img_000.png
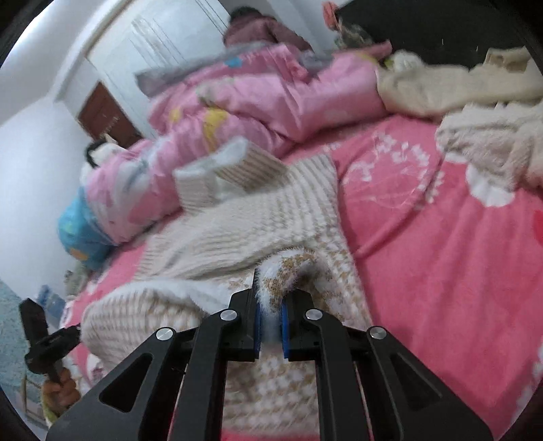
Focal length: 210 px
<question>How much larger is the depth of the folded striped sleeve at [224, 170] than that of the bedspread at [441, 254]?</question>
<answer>19.1 centimeters.</answer>
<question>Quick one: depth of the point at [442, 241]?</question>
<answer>15.8 centimeters.</answer>
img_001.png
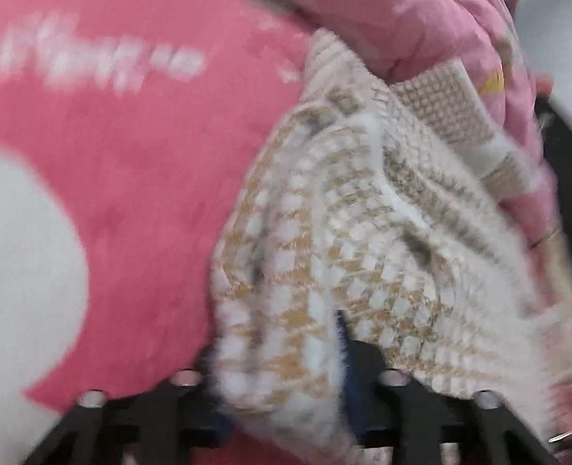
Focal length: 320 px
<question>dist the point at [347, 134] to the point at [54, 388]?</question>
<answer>17.1 centimeters.</answer>
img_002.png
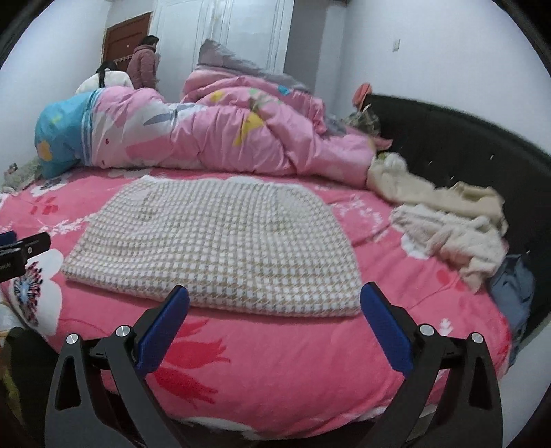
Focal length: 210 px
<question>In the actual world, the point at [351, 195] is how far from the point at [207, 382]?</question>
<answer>53.8 centimeters.</answer>
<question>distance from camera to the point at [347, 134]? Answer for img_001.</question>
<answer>16.1 centimeters.</answer>
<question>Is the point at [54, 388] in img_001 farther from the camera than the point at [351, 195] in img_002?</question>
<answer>No.</answer>
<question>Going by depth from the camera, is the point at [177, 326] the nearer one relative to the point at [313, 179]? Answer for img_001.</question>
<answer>Yes.</answer>
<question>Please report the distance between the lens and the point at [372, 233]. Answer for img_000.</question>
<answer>21.4 centimeters.</answer>
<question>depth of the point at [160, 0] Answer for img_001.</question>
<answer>21.1 centimeters.</answer>
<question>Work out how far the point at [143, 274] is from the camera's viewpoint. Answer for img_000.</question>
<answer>36.9 centimeters.</answer>
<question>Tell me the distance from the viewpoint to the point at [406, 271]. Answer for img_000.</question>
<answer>16.6 centimeters.</answer>
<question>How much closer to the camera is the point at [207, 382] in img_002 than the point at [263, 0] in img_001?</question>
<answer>18.9 centimeters.</answer>
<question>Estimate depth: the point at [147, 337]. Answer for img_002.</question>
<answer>6.5 centimeters.</answer>
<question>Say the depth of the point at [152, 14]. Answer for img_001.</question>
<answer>19.1 centimeters.</answer>
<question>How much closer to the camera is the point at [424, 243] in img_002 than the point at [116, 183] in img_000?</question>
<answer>10.8 centimeters.</answer>
